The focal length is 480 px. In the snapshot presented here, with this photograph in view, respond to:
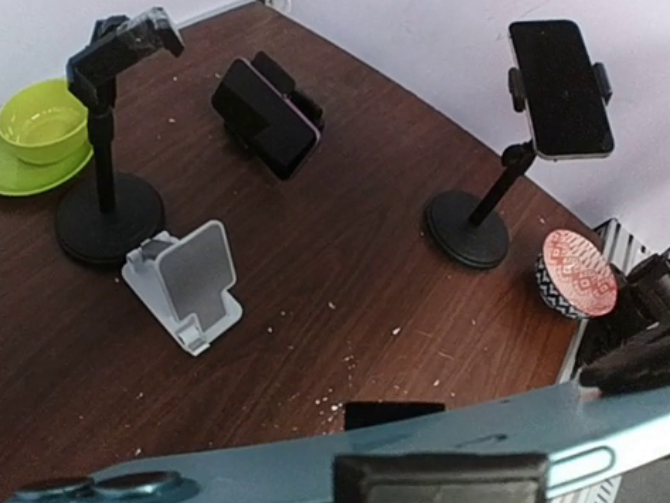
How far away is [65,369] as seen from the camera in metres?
0.351

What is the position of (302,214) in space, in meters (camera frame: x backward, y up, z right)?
(-0.512, 0.040, -0.035)

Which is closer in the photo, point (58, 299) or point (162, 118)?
point (58, 299)

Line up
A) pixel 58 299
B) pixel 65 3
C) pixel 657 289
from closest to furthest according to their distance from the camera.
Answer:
pixel 58 299
pixel 657 289
pixel 65 3

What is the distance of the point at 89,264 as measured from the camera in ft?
1.324

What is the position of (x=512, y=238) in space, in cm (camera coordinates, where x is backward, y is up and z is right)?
(-58.7, 1.9, 22.8)

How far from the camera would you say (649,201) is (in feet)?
2.101

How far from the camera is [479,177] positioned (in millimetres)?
638

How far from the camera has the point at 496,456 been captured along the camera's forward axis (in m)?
0.049

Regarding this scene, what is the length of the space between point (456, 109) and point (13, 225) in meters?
0.643

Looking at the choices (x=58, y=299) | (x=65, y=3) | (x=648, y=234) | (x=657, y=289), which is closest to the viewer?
(x=58, y=299)

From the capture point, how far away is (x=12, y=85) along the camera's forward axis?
1.593 feet

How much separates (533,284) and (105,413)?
1.609 ft

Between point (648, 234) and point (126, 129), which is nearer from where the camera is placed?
point (126, 129)

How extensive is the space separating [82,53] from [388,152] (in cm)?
42.5

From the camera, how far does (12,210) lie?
0.417 meters

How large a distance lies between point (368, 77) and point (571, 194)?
1.238ft

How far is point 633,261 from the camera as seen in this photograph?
2.140ft

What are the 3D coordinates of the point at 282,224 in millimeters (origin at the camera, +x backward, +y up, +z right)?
(-497, 28, -55)

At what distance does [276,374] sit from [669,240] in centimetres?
66.3

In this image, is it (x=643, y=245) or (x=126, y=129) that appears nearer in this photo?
(x=126, y=129)

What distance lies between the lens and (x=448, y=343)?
47.1 cm

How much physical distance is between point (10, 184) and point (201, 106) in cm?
25.1
